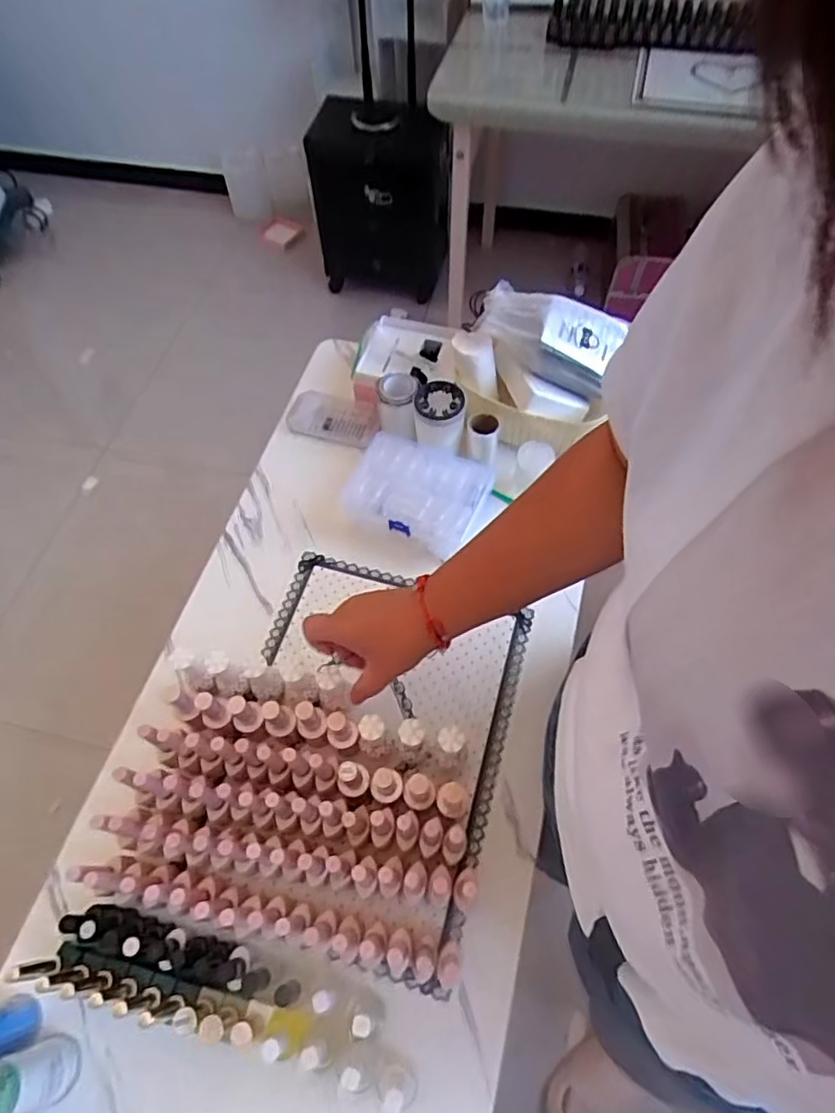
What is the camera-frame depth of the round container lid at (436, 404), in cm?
74.9
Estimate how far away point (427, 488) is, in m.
0.74
